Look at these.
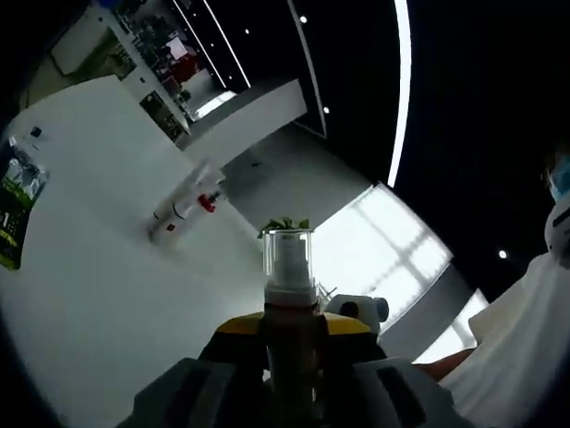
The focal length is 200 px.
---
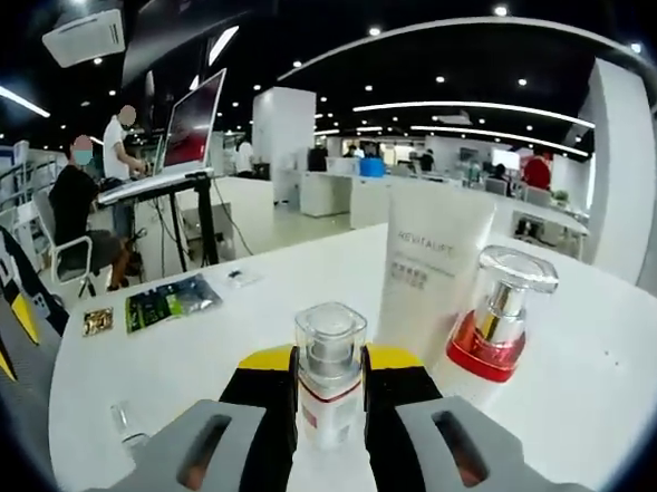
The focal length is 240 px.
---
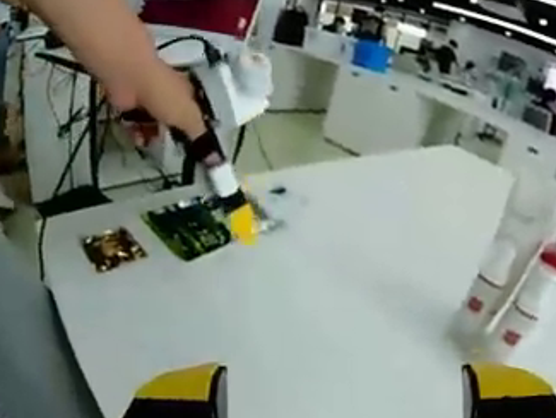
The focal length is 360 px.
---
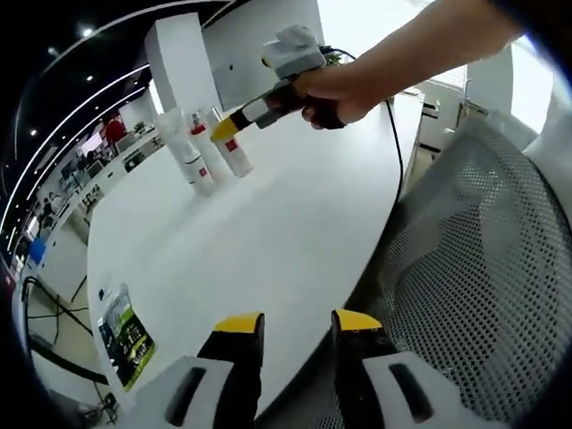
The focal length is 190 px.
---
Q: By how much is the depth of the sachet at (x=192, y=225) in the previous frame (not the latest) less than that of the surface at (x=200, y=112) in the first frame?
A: 14.3 ft
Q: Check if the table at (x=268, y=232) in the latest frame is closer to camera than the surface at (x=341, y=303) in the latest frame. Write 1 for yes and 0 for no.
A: 0
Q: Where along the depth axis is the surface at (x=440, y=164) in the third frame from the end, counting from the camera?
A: 17.1 ft
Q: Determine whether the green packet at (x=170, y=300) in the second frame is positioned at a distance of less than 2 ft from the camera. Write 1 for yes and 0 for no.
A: 1
